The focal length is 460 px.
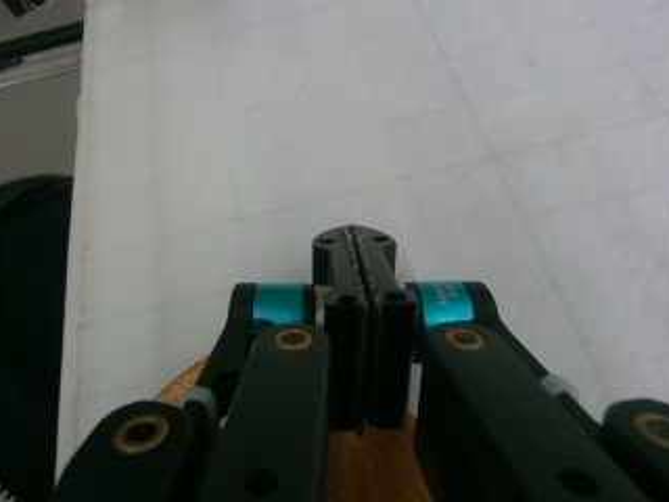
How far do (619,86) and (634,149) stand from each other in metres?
0.022

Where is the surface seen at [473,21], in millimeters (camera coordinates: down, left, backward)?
(-74, -45, -149)

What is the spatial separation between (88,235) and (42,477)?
0.367 ft

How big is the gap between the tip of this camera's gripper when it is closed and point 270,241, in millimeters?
21

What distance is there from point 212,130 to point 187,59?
0.037 meters

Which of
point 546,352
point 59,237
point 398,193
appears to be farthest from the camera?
point 59,237

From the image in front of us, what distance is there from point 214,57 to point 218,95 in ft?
0.061

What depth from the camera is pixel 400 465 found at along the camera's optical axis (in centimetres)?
7.8

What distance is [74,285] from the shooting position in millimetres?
118

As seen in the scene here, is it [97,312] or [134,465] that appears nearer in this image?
[134,465]

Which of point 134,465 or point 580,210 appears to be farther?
point 580,210

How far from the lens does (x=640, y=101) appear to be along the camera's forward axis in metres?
0.128

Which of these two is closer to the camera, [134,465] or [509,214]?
[134,465]

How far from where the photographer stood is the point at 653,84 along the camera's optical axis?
0.427ft

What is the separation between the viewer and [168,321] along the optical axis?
0.111m

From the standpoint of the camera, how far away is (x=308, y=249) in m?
0.116

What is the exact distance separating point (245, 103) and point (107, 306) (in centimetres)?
7.4

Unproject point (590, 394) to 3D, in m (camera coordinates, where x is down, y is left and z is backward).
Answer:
(0.029, -0.052, -0.095)

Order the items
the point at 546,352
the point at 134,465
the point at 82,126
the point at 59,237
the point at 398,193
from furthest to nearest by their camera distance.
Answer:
the point at 59,237
the point at 82,126
the point at 398,193
the point at 546,352
the point at 134,465

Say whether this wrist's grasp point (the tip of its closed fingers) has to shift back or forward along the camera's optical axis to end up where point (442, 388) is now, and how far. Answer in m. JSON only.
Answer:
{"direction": "back", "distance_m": 0.049}

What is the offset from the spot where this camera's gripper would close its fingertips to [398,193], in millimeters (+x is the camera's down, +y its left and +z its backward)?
(-22, -16, -9)

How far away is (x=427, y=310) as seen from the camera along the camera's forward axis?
0.077 meters

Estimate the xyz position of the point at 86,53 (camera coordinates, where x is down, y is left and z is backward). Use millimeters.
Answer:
(-74, 93, -163)

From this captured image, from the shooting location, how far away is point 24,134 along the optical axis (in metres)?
1.026

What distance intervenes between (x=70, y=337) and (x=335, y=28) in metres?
0.127

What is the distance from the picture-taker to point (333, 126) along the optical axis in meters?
0.135

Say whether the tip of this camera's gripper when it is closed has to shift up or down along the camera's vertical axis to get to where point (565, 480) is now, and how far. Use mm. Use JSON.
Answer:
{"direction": "down", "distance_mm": 17}
